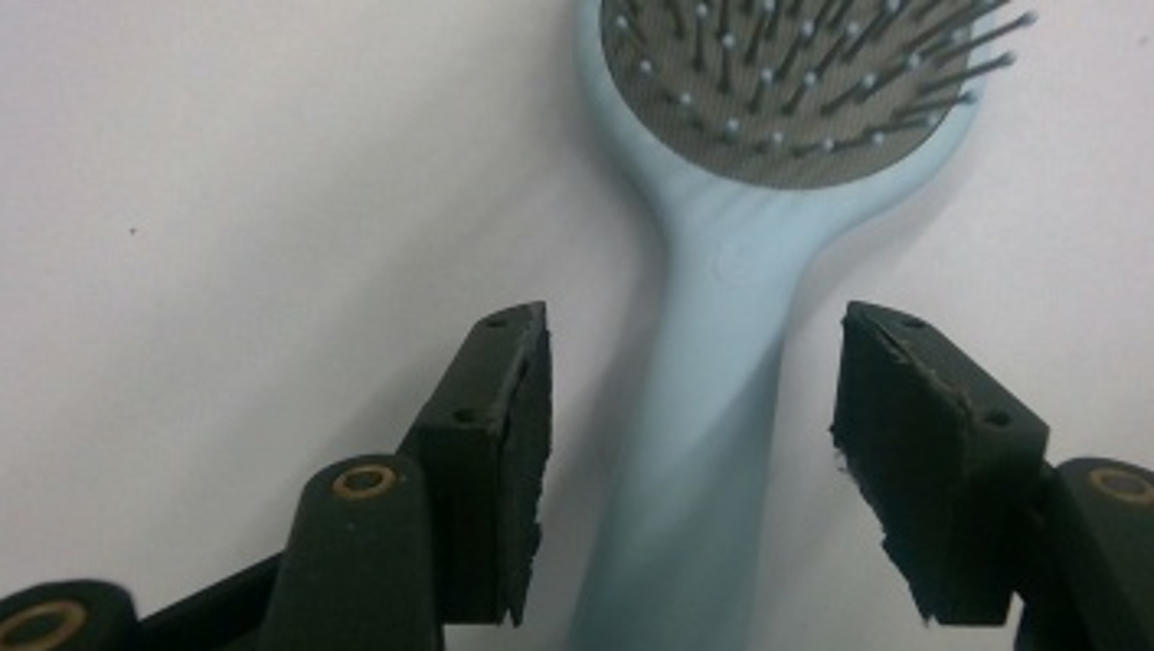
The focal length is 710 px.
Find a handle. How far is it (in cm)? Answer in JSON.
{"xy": [655, 642], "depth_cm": 8.9}
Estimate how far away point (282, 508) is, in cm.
12.8
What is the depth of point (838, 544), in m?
0.125
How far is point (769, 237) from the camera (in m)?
0.099
